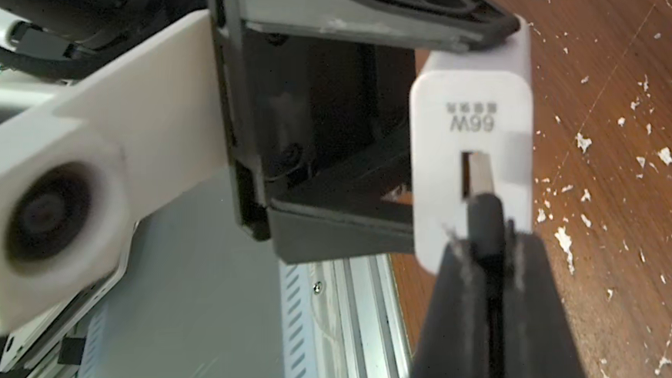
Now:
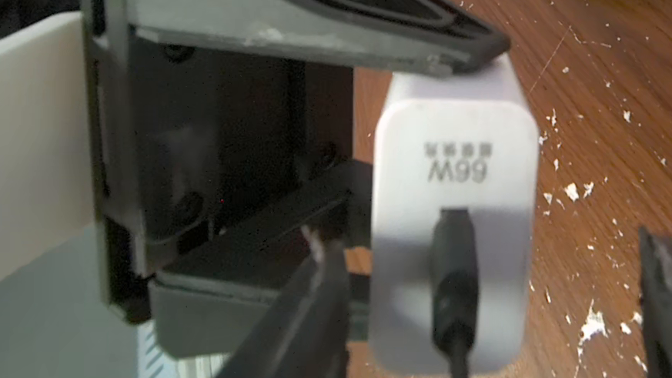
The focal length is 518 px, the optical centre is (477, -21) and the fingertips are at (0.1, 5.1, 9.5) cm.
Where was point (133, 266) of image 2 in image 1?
[256, 198]
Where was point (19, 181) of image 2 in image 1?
[179, 131]
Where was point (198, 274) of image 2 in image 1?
[301, 202]
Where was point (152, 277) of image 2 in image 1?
[269, 205]
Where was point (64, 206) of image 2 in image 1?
[208, 151]
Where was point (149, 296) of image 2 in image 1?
[268, 218]
